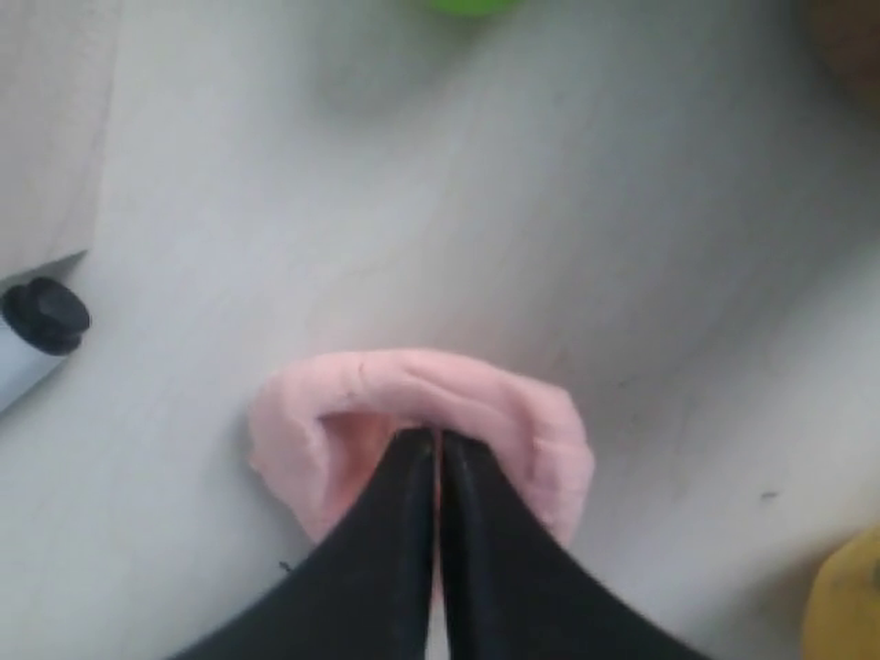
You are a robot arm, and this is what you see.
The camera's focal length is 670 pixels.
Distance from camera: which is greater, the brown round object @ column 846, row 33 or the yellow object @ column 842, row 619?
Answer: the yellow object
